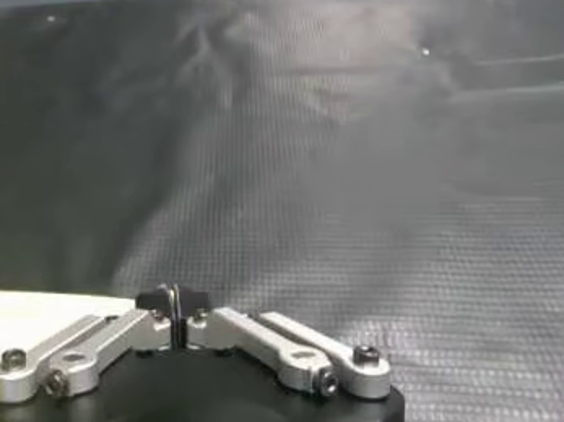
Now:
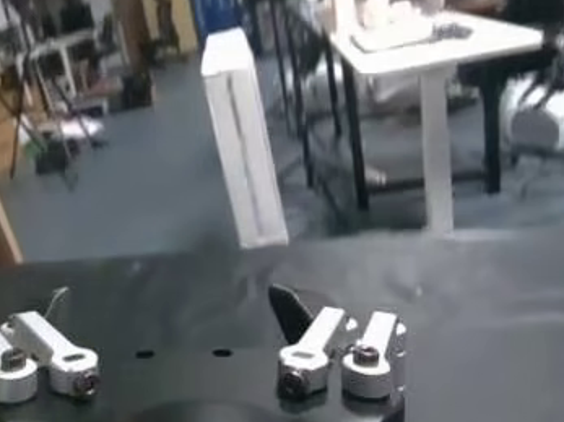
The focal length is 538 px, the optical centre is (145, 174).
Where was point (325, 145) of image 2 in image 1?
out of view
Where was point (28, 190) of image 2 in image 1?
out of view
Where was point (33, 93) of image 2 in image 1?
out of view
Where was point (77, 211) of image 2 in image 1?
out of view
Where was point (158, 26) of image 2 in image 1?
out of view
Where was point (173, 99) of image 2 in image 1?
out of view
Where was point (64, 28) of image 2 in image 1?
out of view
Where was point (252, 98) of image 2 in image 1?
out of view
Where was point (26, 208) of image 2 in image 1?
out of view
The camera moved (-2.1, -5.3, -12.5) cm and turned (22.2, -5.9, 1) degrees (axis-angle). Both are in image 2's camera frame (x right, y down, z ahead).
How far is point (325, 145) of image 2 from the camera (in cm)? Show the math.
Match in image 1: out of view, so can't triangulate
Estimated depth ≈ 308.4 cm
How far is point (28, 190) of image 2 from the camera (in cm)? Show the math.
Match in image 1: out of view, so can't triangulate
Estimated depth ≈ 365.8 cm
